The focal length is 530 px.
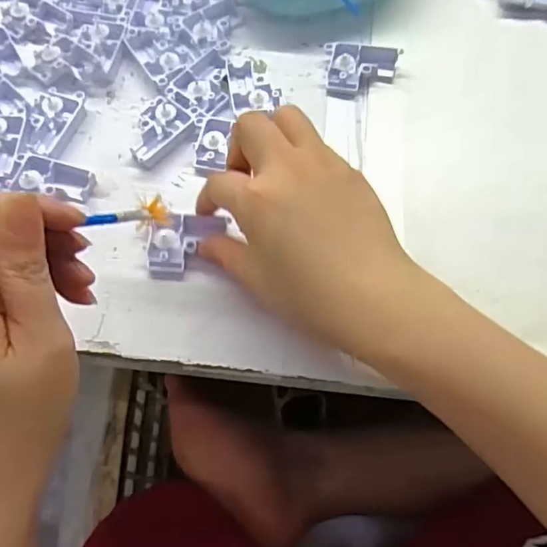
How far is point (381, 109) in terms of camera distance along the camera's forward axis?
0.36 meters

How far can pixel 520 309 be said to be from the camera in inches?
12.15

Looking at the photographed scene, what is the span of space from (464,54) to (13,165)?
320 mm

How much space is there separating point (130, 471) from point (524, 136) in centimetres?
62.1

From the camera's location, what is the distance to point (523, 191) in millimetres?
338

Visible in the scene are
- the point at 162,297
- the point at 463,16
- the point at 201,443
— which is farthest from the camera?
the point at 201,443

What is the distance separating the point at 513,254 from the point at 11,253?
27.3 cm

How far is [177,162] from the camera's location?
0.35 metres

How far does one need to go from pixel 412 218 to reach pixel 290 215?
0.12m

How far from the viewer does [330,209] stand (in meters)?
0.24

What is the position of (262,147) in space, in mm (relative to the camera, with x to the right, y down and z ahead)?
(-5, -62, 260)

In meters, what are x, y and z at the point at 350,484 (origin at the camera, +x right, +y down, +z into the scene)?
(0.069, 0.190, 0.480)

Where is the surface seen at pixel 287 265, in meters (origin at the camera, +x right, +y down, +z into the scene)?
(0.006, -0.004, 0.241)

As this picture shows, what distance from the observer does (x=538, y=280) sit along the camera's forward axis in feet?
1.04

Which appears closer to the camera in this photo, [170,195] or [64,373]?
[64,373]

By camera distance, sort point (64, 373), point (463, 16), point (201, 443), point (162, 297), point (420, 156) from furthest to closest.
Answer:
point (201, 443)
point (463, 16)
point (420, 156)
point (162, 297)
point (64, 373)

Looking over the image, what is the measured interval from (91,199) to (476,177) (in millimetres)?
246

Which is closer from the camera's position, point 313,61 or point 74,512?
point 313,61

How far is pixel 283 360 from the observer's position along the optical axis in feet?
0.97

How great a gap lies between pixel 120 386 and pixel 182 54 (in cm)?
37.7

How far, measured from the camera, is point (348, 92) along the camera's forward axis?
14.45 inches

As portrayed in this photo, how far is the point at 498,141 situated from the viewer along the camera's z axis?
35.3 centimetres

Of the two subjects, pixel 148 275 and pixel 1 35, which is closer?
pixel 148 275
